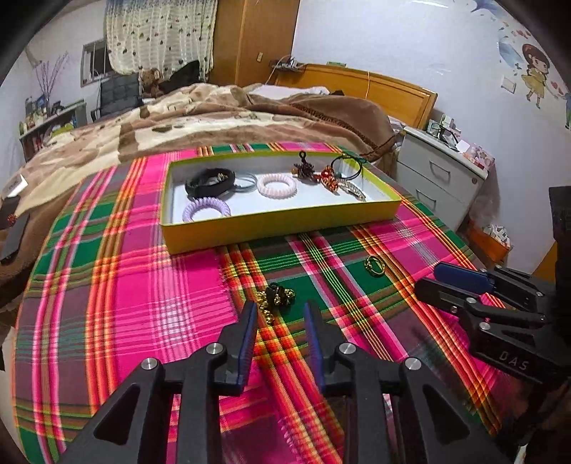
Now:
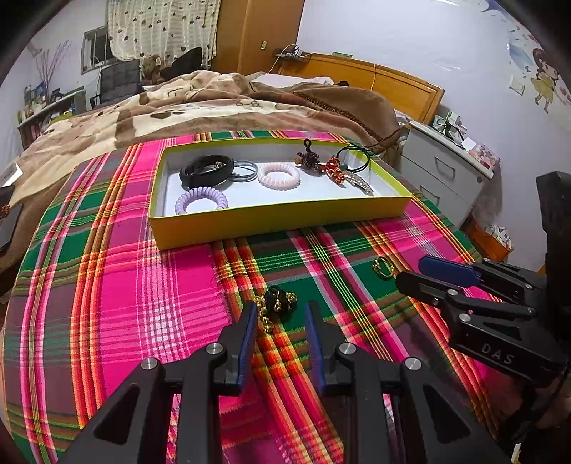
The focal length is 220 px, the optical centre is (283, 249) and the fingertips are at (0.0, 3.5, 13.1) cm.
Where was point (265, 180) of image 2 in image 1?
[264, 190]
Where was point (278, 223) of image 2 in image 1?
[277, 229]
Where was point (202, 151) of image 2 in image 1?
[205, 164]
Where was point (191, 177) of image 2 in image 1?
[196, 188]
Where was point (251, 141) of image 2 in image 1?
[250, 155]
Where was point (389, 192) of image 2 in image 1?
[380, 197]
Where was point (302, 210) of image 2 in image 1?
[299, 216]
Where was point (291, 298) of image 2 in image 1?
[289, 293]
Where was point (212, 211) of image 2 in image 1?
[216, 219]
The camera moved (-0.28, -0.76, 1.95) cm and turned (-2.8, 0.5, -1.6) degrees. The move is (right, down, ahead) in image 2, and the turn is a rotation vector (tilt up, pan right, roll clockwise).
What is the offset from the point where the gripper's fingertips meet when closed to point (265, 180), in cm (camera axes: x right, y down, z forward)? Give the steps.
In image 1: (264, 190)
Lens distortion: small
Without the rotation = (264, 190) rotated by (2.8, -0.5, 1.6) degrees = (264, 178)
Parallax in y = 178 − 180 = -2 px, too small to triangulate
Depth by eye ≈ 24.0 cm
Right of the camera ≈ -2.0 cm
Down from the camera ≈ -7.9 cm
Offset = (right, down, depth) − fingertips = (-2.0, -7.9, 24.0) − (0.0, 3.5, 13.1) = (-2.0, -11.4, 10.9) cm
Would closing now pinch that exact spot? no
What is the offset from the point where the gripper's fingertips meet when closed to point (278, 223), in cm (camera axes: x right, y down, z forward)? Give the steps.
In image 1: (277, 229)
Lens distortion: small
Without the rotation = (277, 229) rotated by (2.8, -0.5, 1.6) degrees = (276, 218)
Parallax in y = 218 − 223 = -5 px, too small to triangulate
Depth by eye ≈ 18.8 cm
Right of the camera = (x − centre x) × depth / focal length = (278 − 283) × 18.8 / 220 = -0.4 cm
Down from the camera = (y − centre y) × depth / focal length = (223 − 249) × 18.8 / 220 = -2.2 cm
Offset = (right, down, depth) − fingertips = (-0.4, -2.2, 18.8) − (0.0, 3.5, 13.1) = (-0.4, -5.7, 5.7) cm
Would closing now pinch that exact spot? no
